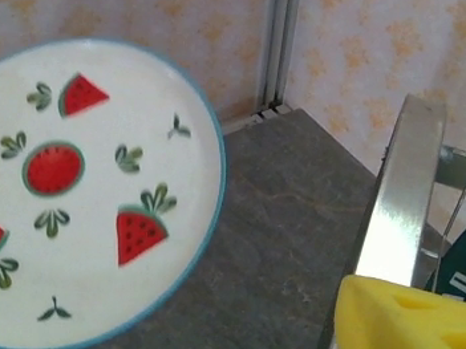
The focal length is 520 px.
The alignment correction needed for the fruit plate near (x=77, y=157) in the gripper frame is 53 millimeters left and 102 millimeters down.
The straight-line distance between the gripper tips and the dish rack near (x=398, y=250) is 128 millimeters.
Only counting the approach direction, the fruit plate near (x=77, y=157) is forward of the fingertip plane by 215 millimeters.
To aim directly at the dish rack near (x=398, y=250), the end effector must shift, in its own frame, down.
